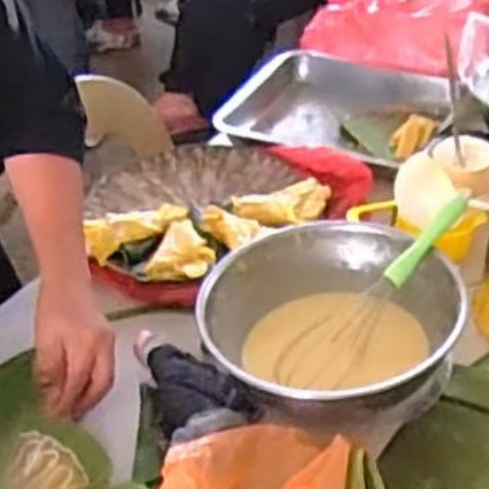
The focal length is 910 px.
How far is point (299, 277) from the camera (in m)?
0.84
